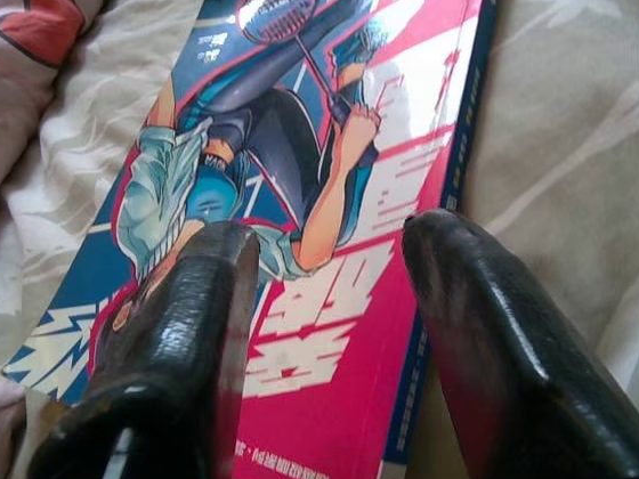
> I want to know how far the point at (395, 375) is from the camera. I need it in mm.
Looks like 112 millimeters.
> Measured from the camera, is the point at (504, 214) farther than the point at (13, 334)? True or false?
False.
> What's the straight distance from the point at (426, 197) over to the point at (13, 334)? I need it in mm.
The distance is about 204 millimeters.
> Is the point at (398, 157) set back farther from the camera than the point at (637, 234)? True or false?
True.
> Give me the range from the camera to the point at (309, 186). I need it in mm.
154 millimeters from the camera.
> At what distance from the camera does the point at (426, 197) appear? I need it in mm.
The depth is 129 millimeters.
